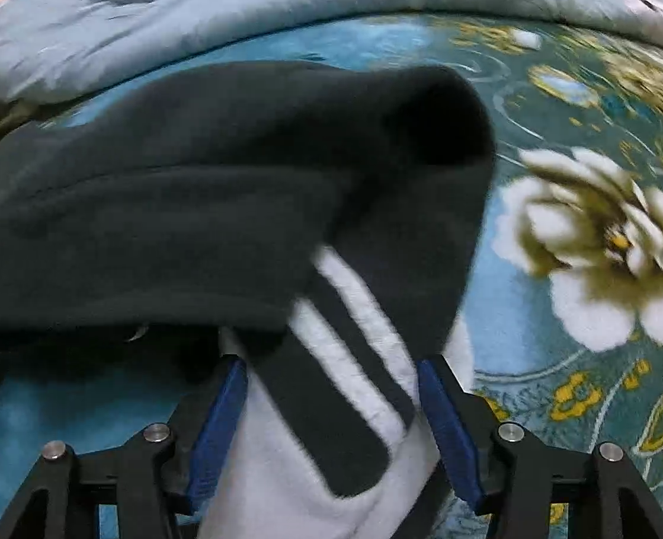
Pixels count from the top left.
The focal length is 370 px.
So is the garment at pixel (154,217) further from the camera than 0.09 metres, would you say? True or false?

True.

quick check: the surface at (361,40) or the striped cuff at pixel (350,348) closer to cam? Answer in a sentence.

Pretty sure it's the striped cuff at pixel (350,348).

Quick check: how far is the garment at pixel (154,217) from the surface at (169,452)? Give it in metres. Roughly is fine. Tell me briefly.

Approximately 0.08 metres.

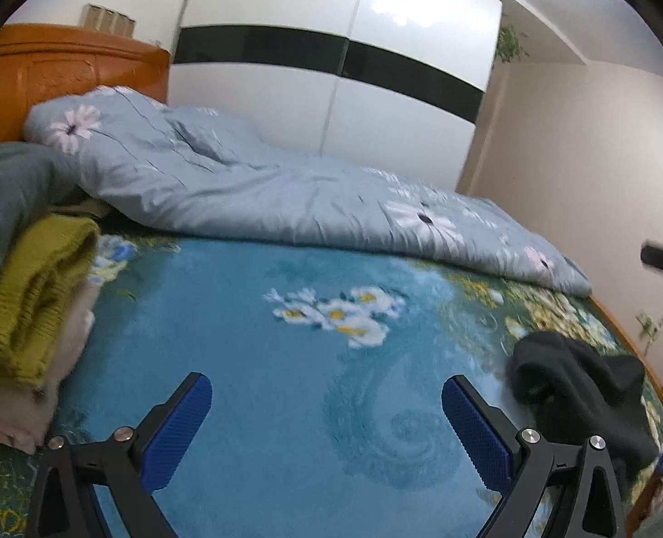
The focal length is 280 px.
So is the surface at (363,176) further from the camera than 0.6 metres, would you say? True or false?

True.

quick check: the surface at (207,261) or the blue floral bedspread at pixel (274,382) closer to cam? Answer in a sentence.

Pretty sure it's the blue floral bedspread at pixel (274,382).

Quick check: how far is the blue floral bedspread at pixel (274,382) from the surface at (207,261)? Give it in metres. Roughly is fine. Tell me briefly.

Approximately 0.27 metres.

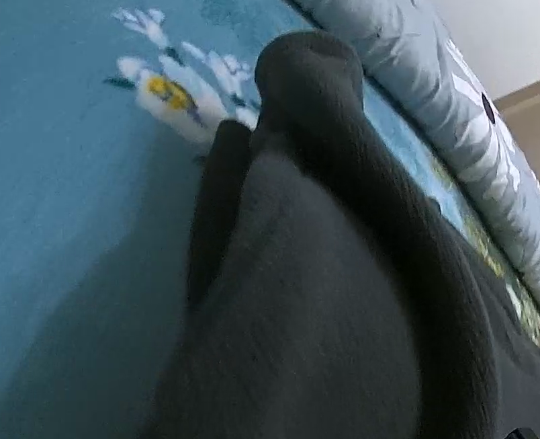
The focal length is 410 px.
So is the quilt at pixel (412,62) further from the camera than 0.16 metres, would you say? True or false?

True.

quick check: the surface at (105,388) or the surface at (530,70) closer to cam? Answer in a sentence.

Pretty sure it's the surface at (105,388).

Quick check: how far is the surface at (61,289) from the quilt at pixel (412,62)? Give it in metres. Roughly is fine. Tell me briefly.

Approximately 0.38 metres.

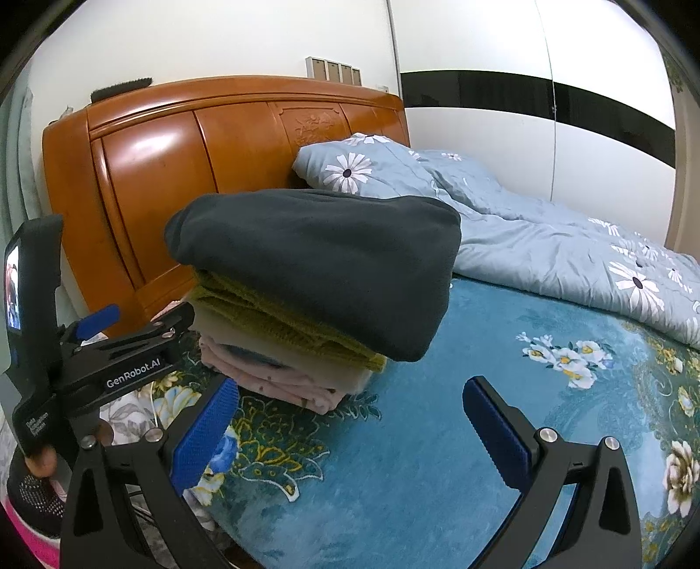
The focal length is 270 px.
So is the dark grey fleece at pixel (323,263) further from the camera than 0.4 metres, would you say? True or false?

False.

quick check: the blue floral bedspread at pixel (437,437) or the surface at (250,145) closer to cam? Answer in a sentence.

Pretty sure it's the blue floral bedspread at pixel (437,437).

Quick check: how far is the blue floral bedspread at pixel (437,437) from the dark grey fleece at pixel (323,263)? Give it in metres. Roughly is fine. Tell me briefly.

Approximately 0.27 metres.

